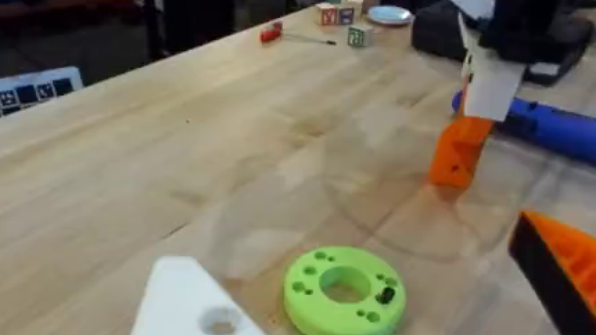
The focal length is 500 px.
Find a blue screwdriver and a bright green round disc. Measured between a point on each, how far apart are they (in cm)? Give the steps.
Blue screwdriver: pixel (588, 139), depth ≈ 53.5 cm
Bright green round disc: pixel (343, 285), depth ≈ 38.8 cm
Offset across the image ≈ 30.7 cm
Depth offset = 53.5 - 38.8 = 14.7 cm
Straight-line distance = √(offset across the image² + depth offset²) = √(30.7² + 14.7²) = 34.0 cm
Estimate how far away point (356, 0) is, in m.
0.926
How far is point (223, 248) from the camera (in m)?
0.425
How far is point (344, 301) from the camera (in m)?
0.377
